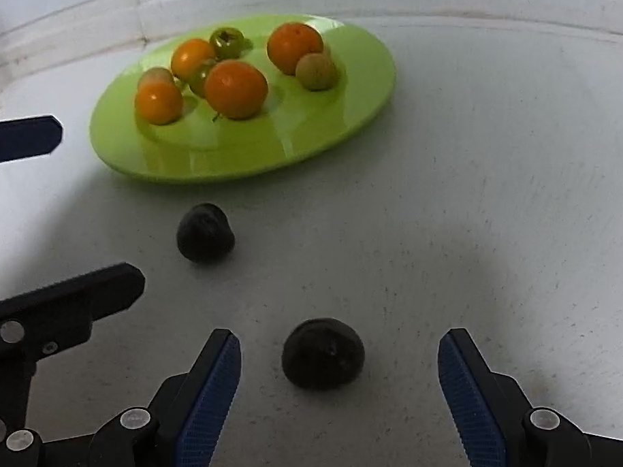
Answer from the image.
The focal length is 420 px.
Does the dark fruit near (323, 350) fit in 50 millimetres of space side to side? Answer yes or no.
yes
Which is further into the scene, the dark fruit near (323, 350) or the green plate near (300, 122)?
the green plate
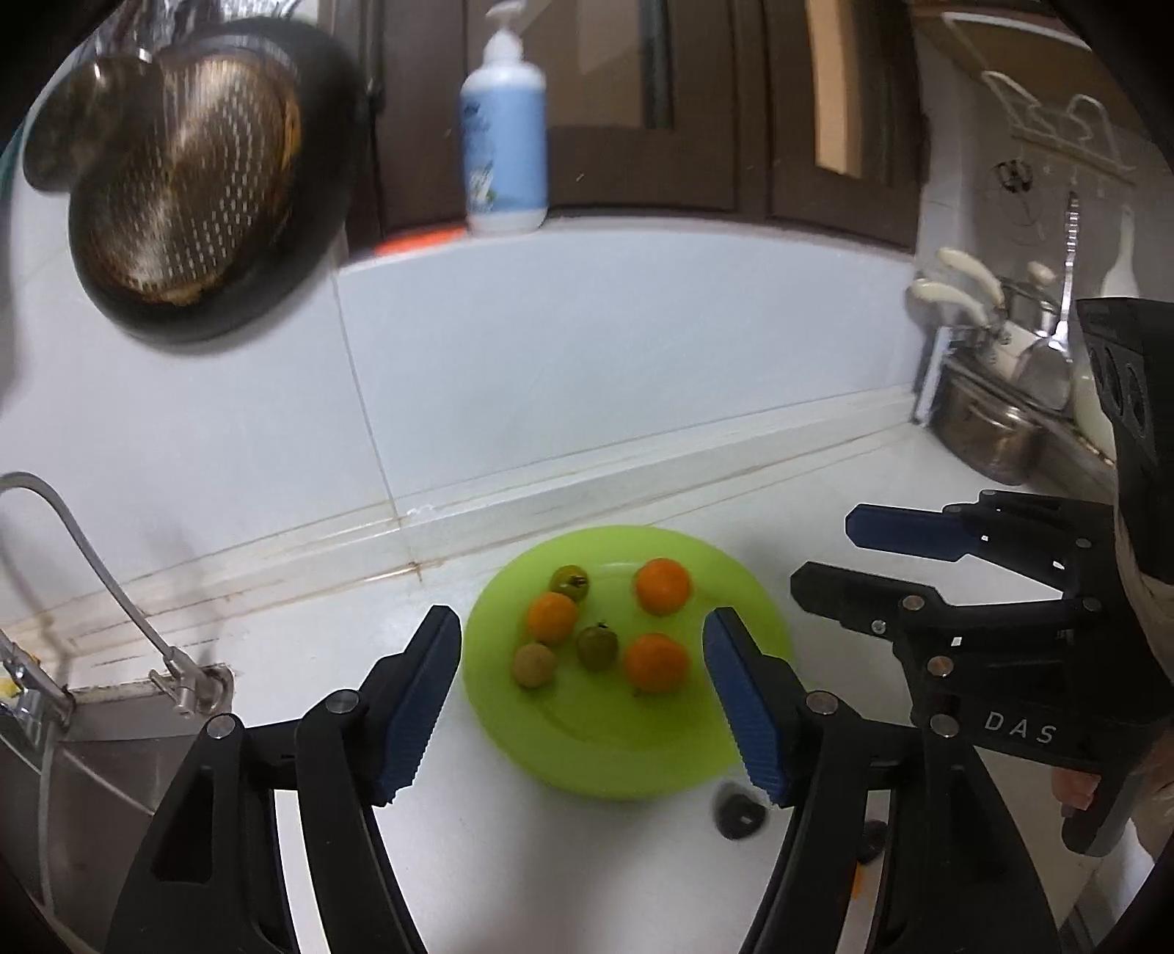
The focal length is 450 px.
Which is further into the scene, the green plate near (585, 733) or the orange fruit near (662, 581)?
the orange fruit
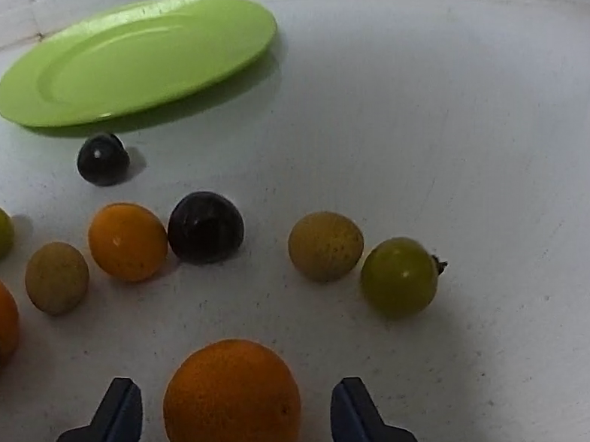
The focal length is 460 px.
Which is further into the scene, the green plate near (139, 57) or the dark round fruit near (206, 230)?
the green plate
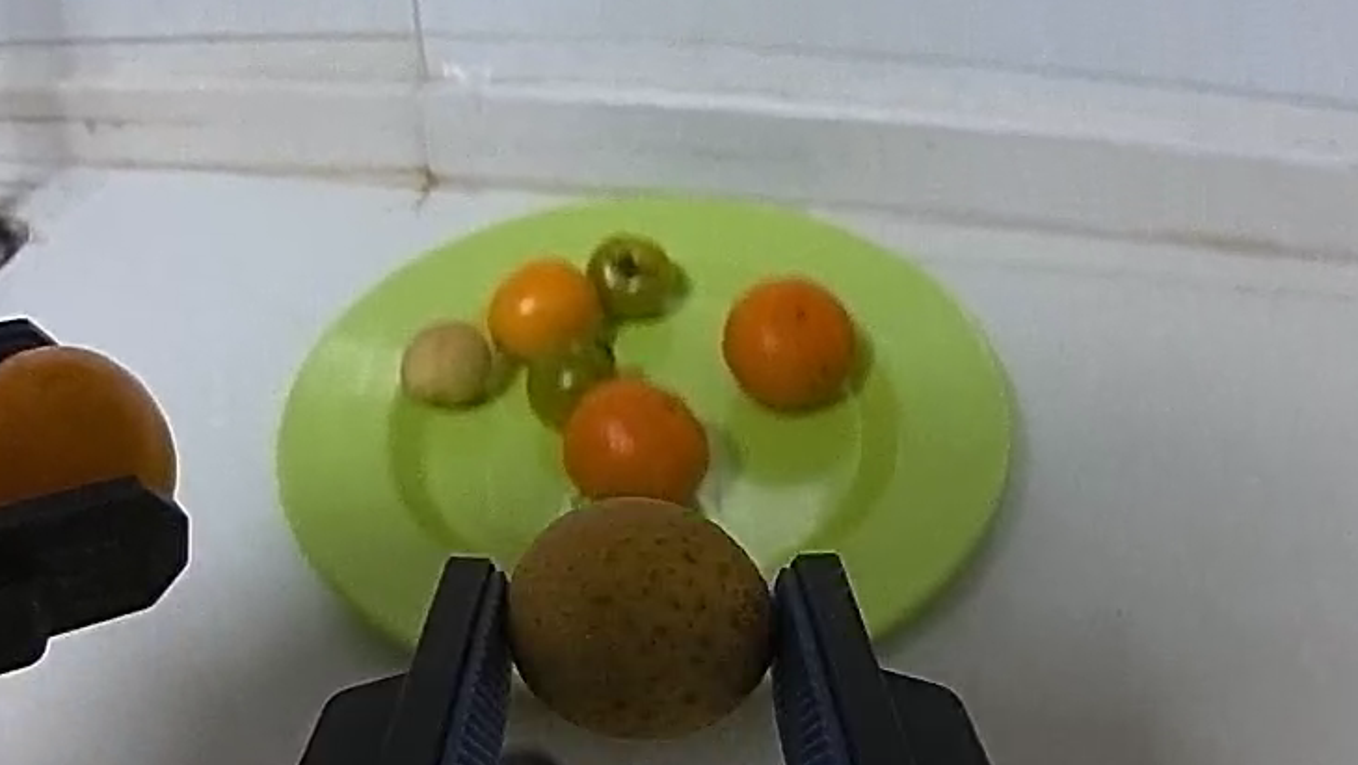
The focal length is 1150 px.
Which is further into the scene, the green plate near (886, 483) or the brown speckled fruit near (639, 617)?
the green plate
